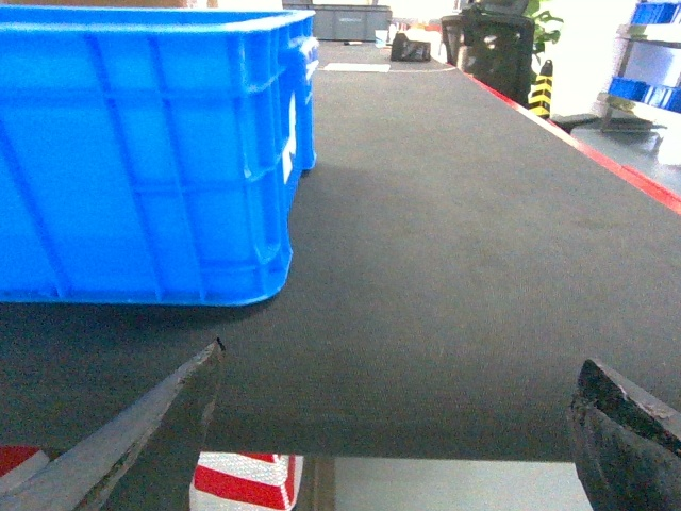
Is the spot at x=252, y=176 nearer than 11 centimeters to the camera or not? Return a boolean. False
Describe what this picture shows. Two dark gripper fingers frame the bottom of a view over a dark, flat surface, with a large blue plastic container on the left and various blurry items in the background.
What's the depth of the spot at x=159, y=443 in this frame, in cm? Number only. 7.4
Quick one: depth of the box at x=139, y=160, in cm? Number only. 24.0
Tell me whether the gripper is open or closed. The gripper is open, with a wide gap between its two dark fingers.
What is the depth value of the spot at x=140, y=322, in cm? Number only. 27.7
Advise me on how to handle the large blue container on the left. Grip it firmly by its upper rim and keep it level while lifting, in case there is something inside.
